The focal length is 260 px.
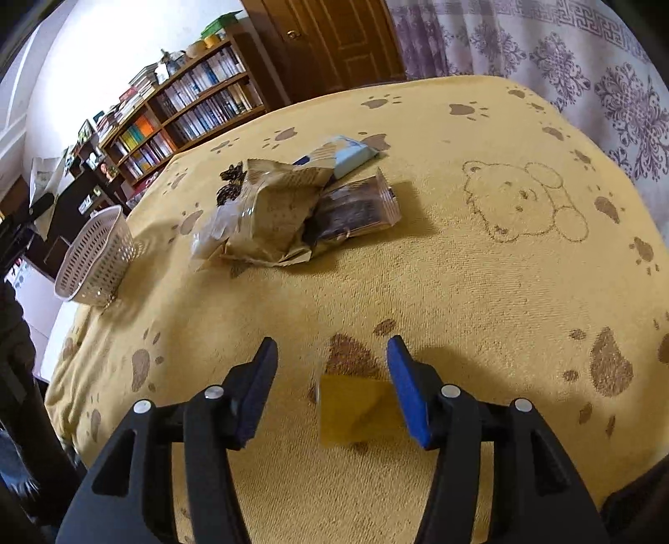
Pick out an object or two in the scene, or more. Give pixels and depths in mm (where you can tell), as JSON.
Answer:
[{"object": "pale blue packet", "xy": [347, 155], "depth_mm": 226}, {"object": "brown bag", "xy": [272, 214], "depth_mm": 167}, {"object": "yellow jelly cup", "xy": [356, 414], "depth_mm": 110}, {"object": "basket", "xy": [94, 260]}, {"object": "dark packet", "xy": [356, 205], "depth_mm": 176}]

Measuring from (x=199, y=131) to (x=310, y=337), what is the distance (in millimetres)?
1912

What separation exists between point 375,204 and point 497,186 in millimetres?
105

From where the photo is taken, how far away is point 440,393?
0.073m

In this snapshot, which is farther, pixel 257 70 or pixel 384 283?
pixel 257 70

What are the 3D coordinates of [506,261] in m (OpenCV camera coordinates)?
(0.109, -0.009, 0.134)

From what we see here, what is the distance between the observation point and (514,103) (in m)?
0.230

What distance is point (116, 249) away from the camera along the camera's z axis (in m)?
0.264

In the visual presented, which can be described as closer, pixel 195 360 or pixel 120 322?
pixel 195 360

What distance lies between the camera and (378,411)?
111mm

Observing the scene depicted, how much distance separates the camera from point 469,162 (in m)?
0.192

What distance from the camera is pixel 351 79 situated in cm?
125.4

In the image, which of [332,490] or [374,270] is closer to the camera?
[332,490]

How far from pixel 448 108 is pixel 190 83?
5.615 feet

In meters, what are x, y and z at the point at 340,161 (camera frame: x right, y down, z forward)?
(0.008, -0.106, 0.224)

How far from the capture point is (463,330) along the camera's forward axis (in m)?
0.124

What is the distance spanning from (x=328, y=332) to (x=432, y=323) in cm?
6.1

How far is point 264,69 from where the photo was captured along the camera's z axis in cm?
117.0
